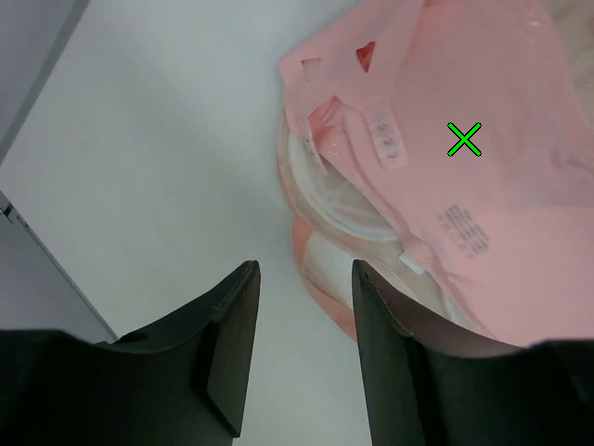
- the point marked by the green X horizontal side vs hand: right
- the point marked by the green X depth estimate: 26.0 centimeters
